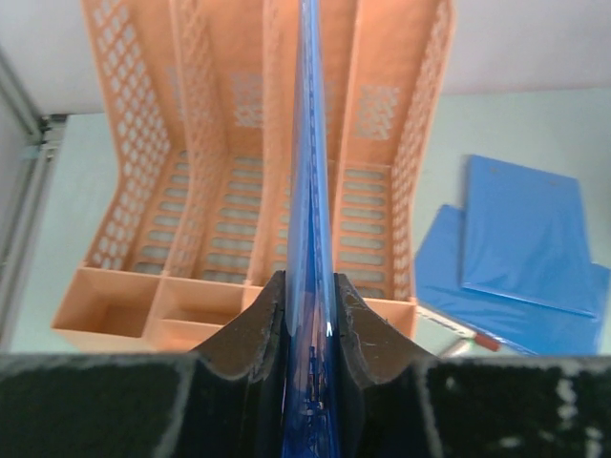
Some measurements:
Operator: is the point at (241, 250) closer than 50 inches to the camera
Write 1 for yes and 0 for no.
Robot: 1
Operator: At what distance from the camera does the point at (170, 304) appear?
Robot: Around 39.3 centimeters
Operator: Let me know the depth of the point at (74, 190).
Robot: Around 56.2 centimeters
